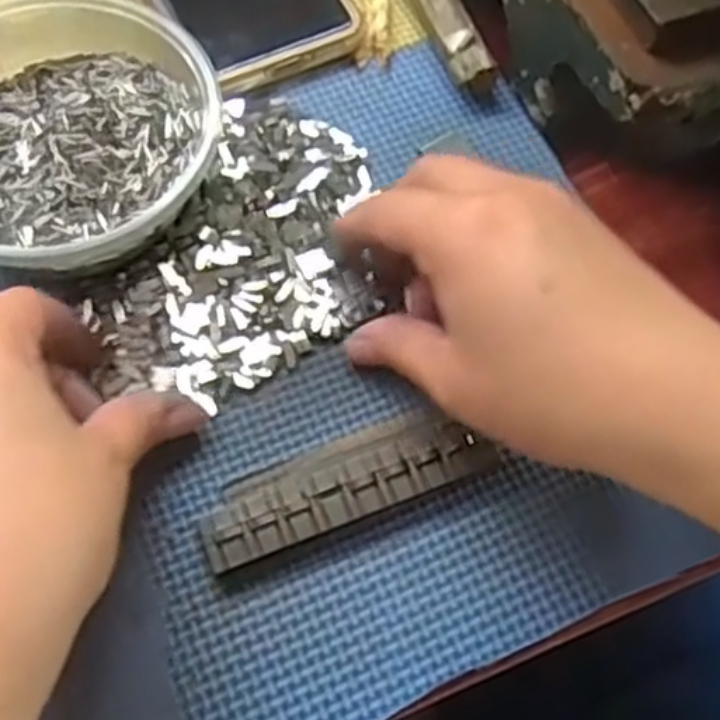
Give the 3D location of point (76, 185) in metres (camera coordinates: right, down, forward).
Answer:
(-0.100, -0.061, 0.330)

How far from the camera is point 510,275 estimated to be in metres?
0.264

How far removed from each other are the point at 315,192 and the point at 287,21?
0.291 feet

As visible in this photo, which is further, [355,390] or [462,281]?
[355,390]

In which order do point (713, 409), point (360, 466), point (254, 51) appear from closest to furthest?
point (713, 409) → point (360, 466) → point (254, 51)

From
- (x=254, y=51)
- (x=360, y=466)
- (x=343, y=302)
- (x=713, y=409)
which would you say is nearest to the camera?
(x=713, y=409)

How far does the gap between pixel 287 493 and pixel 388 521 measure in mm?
35

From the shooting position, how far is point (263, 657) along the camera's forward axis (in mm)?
296

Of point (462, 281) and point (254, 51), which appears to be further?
point (254, 51)

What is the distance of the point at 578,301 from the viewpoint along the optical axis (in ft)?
0.844

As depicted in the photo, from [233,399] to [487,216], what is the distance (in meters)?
0.113

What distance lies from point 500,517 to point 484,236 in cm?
9.9

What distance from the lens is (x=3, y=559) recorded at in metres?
0.230

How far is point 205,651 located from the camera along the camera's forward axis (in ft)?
0.966

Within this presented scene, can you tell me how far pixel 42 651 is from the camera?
0.233 meters

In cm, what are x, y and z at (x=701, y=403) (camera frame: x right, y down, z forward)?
(8.7, 1.1, 24.9)

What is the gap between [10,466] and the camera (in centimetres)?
23.7

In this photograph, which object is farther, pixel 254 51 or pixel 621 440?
pixel 254 51

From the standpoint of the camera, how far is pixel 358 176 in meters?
0.369

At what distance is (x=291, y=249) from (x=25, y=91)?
4.69 inches

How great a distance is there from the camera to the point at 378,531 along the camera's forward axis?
0.314 metres

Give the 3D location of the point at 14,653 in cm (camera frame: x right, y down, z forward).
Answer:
(-8.2, 6.9, 22.7)

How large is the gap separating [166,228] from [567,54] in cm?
16.0
